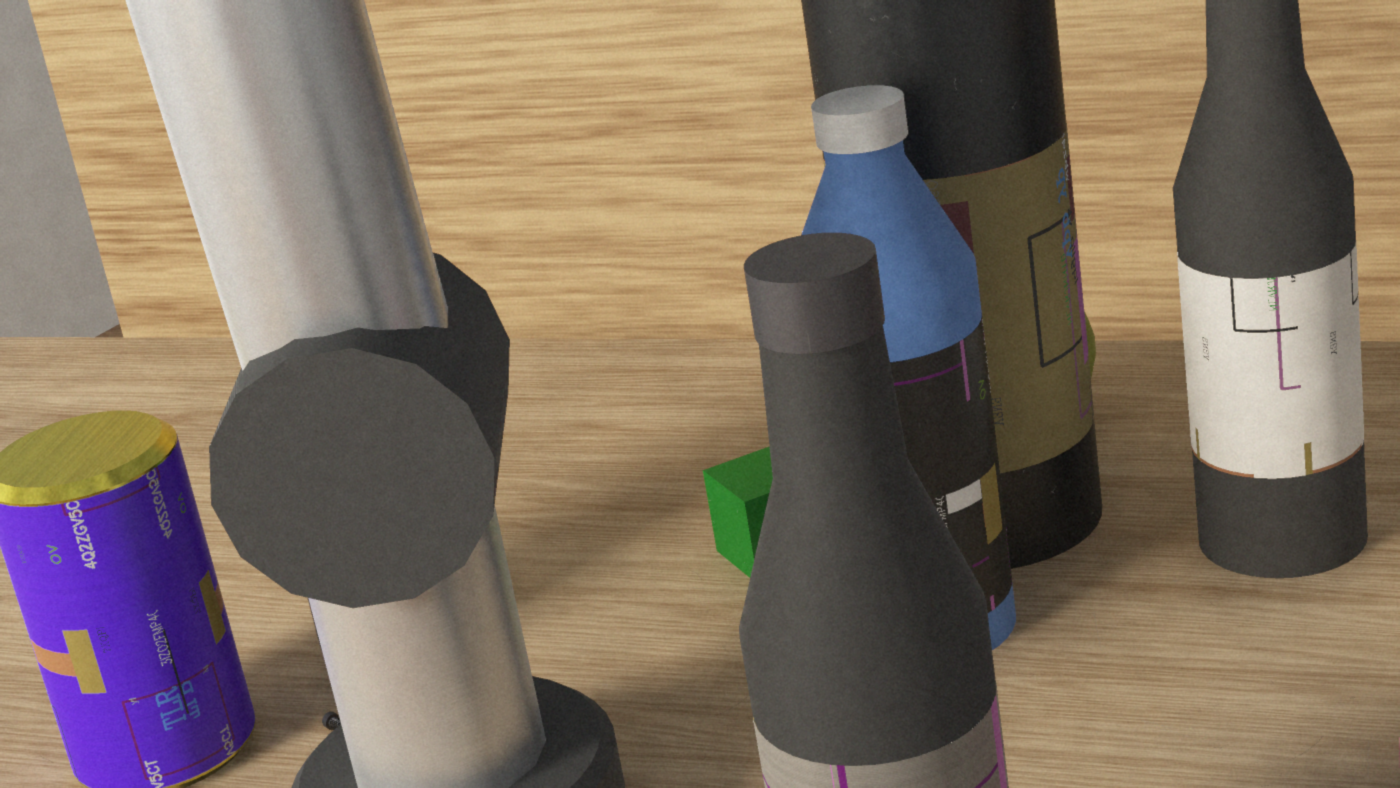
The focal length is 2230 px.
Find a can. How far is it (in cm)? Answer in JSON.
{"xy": [122, 601], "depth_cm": 74.1}
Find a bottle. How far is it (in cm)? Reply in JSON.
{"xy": [854, 554], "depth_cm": 50.8}
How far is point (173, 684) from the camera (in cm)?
75.9
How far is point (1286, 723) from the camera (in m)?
0.708
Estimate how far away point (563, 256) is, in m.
1.326
